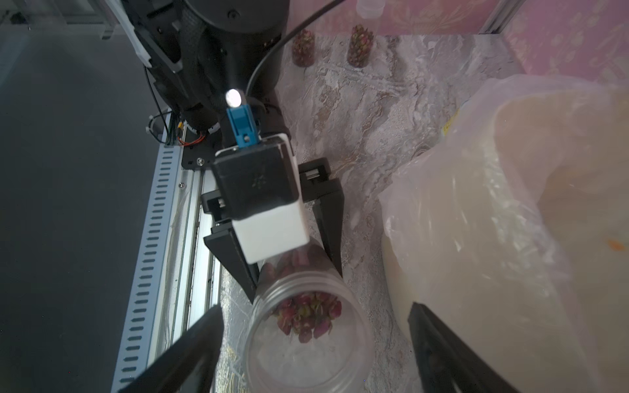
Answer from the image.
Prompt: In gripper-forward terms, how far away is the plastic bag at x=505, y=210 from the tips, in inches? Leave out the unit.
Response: 1.6

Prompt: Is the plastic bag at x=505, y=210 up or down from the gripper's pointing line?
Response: up

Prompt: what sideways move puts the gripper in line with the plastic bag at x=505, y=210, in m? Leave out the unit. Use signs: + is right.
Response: 0.103

